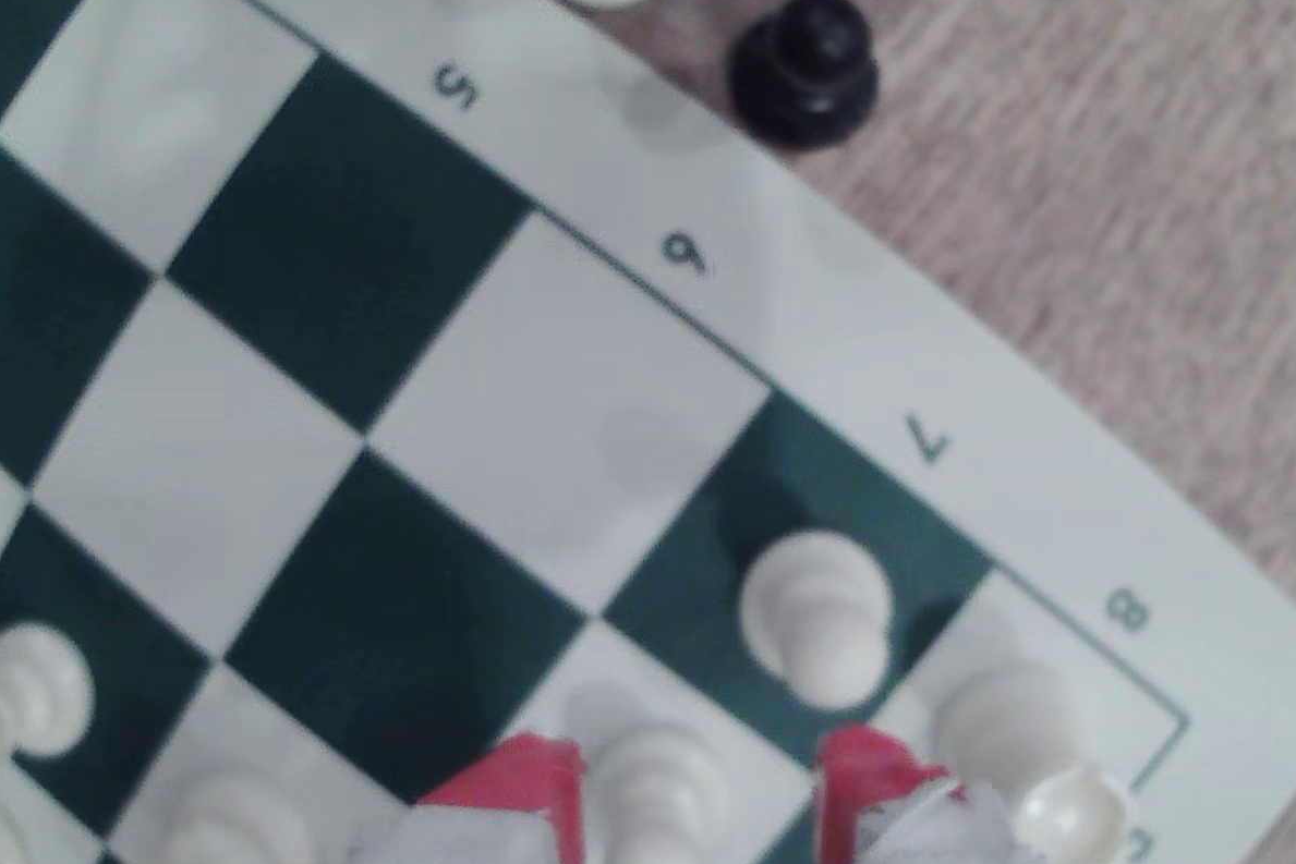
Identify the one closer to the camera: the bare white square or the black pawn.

the black pawn

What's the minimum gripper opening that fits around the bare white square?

1.5 in

